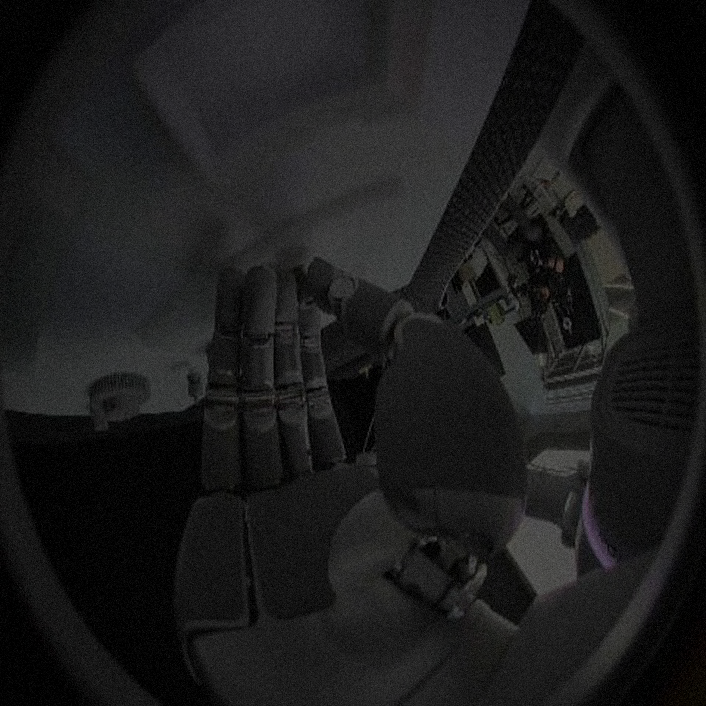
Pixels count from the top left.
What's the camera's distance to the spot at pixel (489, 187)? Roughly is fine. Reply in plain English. Estimated at 13 cm.
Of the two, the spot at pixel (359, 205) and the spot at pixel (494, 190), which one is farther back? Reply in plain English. That's the spot at pixel (494, 190).
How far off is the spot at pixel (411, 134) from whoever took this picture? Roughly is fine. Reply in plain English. 7 cm, roughly.
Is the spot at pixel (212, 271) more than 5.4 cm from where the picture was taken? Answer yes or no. yes
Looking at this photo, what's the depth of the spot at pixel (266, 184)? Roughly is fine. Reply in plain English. 7 cm, roughly.
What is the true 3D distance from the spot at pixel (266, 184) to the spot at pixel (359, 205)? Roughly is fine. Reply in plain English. About 5 cm apart.
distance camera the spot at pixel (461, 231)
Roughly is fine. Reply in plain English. The camera is 19 cm from the spot at pixel (461, 231).
